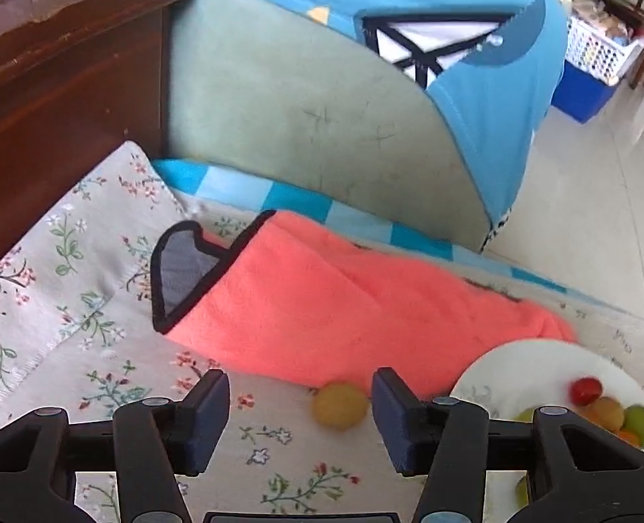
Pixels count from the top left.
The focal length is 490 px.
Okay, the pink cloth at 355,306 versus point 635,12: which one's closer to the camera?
the pink cloth at 355,306
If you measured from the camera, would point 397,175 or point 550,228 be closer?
point 397,175
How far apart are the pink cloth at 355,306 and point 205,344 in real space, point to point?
around 9.6 cm
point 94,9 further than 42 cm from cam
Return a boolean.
false
